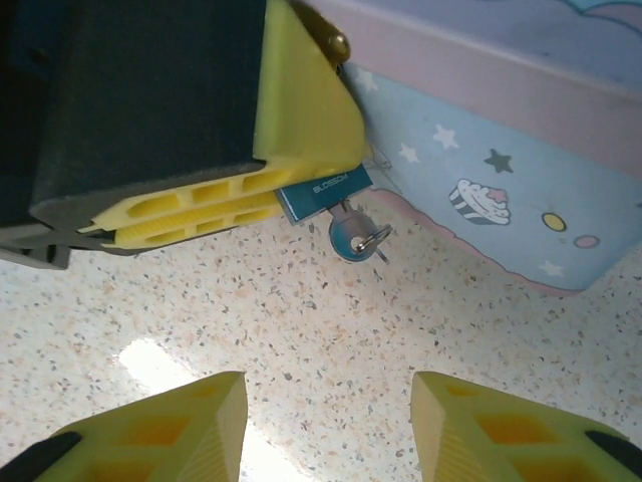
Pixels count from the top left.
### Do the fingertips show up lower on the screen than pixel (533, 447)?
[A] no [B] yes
A

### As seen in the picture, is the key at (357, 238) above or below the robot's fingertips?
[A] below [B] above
B

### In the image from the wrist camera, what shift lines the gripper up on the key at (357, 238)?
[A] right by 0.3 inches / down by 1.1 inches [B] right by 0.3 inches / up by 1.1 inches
B

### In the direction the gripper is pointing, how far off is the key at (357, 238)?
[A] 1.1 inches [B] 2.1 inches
A

